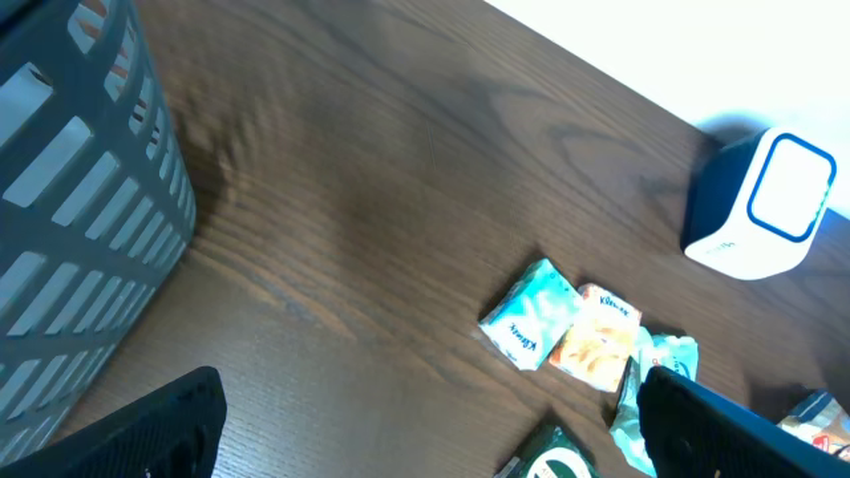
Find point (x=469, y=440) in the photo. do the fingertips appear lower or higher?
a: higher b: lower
a
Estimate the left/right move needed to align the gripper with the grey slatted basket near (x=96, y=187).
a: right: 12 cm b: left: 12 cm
b
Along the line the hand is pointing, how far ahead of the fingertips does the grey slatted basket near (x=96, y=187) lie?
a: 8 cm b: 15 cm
a
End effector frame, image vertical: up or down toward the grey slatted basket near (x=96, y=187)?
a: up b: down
a
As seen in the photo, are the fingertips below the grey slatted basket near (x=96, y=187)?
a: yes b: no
a
